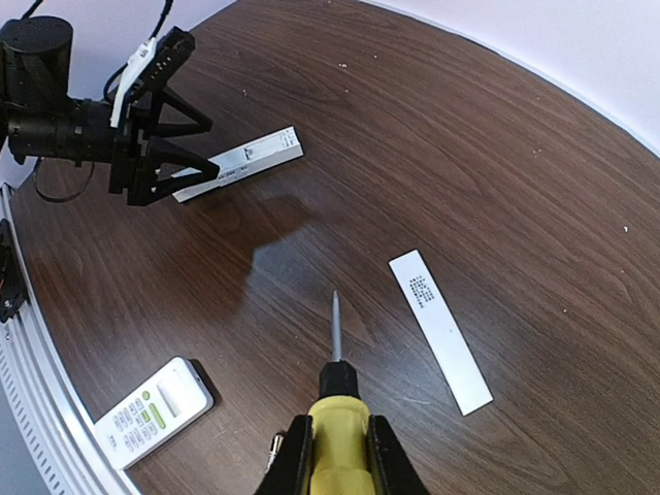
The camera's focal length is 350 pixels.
As seen in the photo, which lies farther from the camera: pixel [175, 431] or pixel [237, 156]? Tell me briefly.
Answer:
Seen from the camera, of pixel [175, 431] and pixel [237, 156] the further one is pixel [237, 156].
Estimate the real-world distance between pixel [249, 342] and pixel [175, 431]. Roughly is fine. Tell me briefly.
Answer:
From pixel [249, 342] to pixel [175, 431] it is 11 centimeters.
Which sits further from the lens, pixel [288, 97] or pixel [249, 342]? Tell me briefly.
Answer:
Of pixel [249, 342] and pixel [288, 97], the camera is farther from pixel [288, 97].
Compute the depth of pixel [321, 332] in camera coordinates. Roughly is fine. Tell me briefly.
Answer:
From the lens, pixel [321, 332] is about 30 centimeters away.
I want to know how far pixel [321, 332] is from pixel [617, 83]. Roughly is fine. Tell me briefly.
Answer:
The straight-line distance between pixel [321, 332] and pixel [617, 83] is 50 centimeters.
If I'm looking through this camera, how far away is pixel [565, 418]? Roughly is fine. Tell me briefly.
Answer:
The z-distance from the camera to pixel [565, 418] is 24 centimeters.
Estimate, in the real 3D scene, the distance from pixel [288, 97] to pixel [237, 156]. Roughly is fine. Tell me briefly.
Answer:
The 3D distance between pixel [288, 97] and pixel [237, 156] comes to 12 centimeters.
